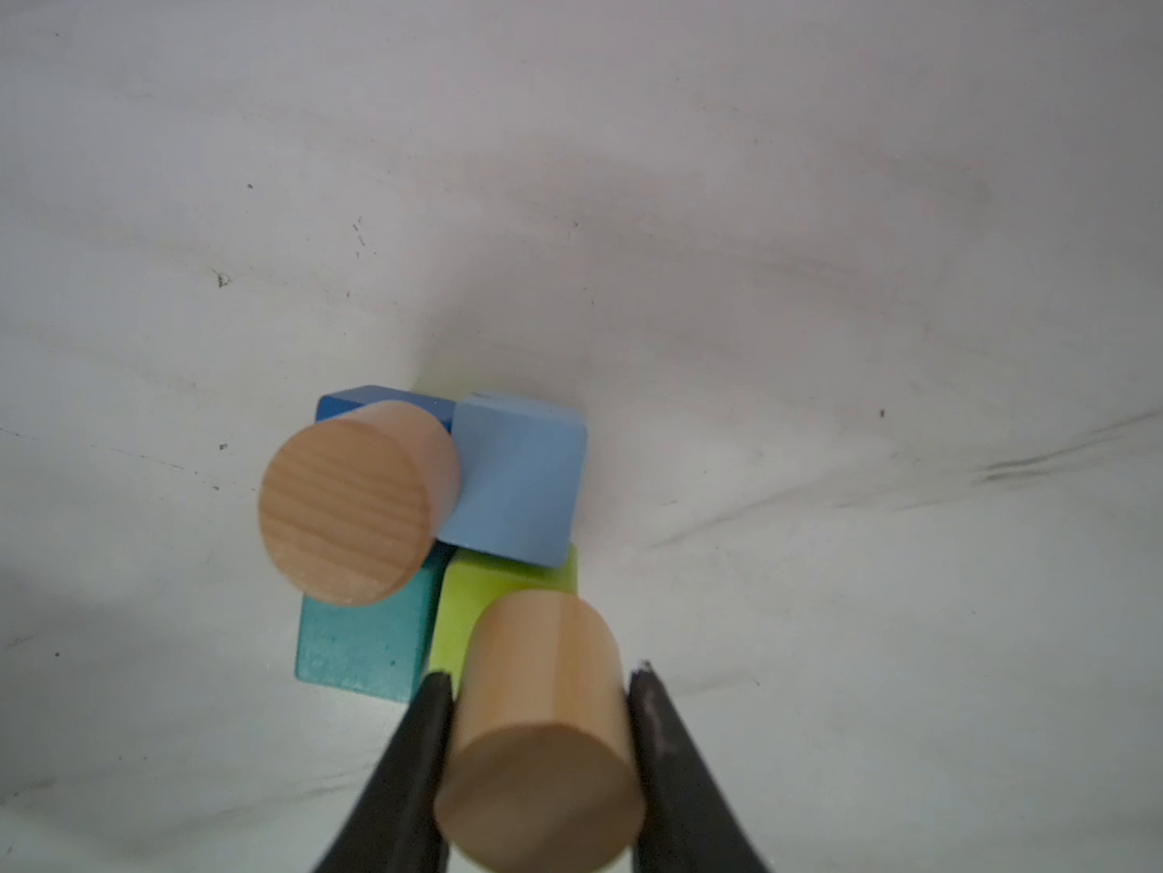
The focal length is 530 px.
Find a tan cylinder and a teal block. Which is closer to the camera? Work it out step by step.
Tan cylinder: at (540, 797), depth ≈ 7.8 cm
Teal block: at (360, 652), depth ≈ 12.1 cm
Depths: 7.8 < 12.1
Closer to the camera: tan cylinder
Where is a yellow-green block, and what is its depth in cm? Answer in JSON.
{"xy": [482, 576], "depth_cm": 11.7}
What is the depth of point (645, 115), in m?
0.164
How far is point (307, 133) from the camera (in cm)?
17.1
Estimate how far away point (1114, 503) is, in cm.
16.3
